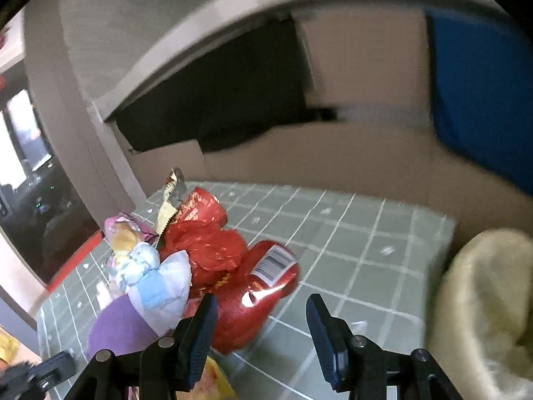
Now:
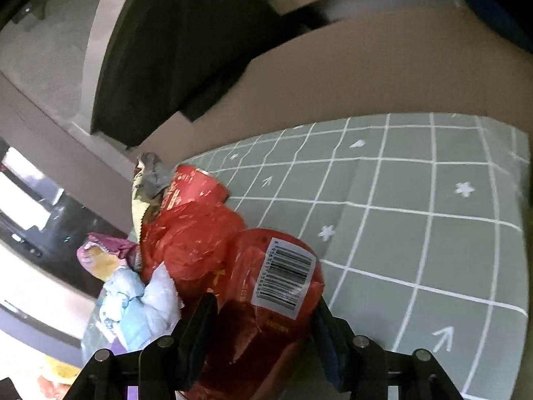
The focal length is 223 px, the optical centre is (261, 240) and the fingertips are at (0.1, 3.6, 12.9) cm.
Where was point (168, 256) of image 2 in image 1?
[193, 248]
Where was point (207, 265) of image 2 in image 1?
[225, 265]
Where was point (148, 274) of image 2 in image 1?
[164, 256]
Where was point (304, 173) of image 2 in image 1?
[284, 221]
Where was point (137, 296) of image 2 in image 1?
[155, 268]
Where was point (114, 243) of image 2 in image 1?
[143, 225]
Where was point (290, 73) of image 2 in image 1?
[296, 147]
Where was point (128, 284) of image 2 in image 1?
[152, 257]
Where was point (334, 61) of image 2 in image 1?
[329, 149]
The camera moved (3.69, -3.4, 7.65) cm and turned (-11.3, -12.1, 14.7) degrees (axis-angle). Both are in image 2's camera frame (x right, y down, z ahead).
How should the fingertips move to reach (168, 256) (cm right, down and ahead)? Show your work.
Same point in image 1: (193, 248)
Lens distortion: small
Corrected for the turn = (193, 248) rotated by (11.3, 12.1, -14.7) degrees = (240, 215)
Parallax in x = 240 - 168 = 72 px
Pixels from centre = 240 - 261 = -21 px
Depth = (focal length * move right - pixels from centre * move ahead) / parallax = (223 * 3.69 - (-21) * 7.65) / 72 = (822.87 - (-160.65)) / 72 = 983.52 / 72 = 13.7 cm
Right of the camera ~ -6.1 cm
Down from the camera ~ 1.0 cm
From the fingertips = (right, down, depth) - fingertips = (-6.1, 1.0, 13.7) - (0.1, 3.6, 12.9) = (-6.2, -2.6, 0.8) cm
Would the fingertips close on that exact spot? no
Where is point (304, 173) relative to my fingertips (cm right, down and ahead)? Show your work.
Same point in image 1: (284, 221)
Lens distortion: too large to triangulate
Depth ~ 20.1 cm
Right of the camera ~ 4.0 cm
Down from the camera ~ -6.3 cm
From the fingertips = (right, down, depth) - fingertips = (4.0, -6.3, 20.1) - (0.1, 3.6, 12.9) = (3.9, -9.9, 7.2) cm
Would the fingertips close on that exact spot? no
